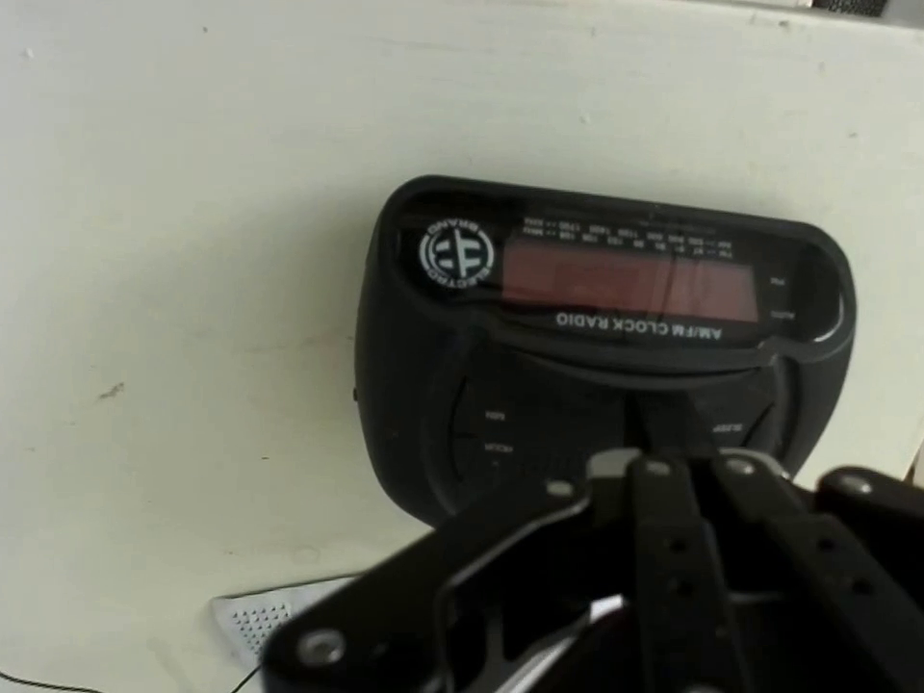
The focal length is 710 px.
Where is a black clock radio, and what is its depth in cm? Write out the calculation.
Pixel: (589, 323)
Edges: (356, 341), (837, 397)
Apparent size = sqrt((837 - 356)^2 + (397 - 341)^2) = 484 px
Real size ≈ 13.0 cm
Distance from the camera = focal length * real size / apparent size = 710 * 13.0 / 484 = 19.1 cm
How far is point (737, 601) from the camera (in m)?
0.10
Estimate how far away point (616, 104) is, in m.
0.19
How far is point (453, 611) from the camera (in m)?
0.10
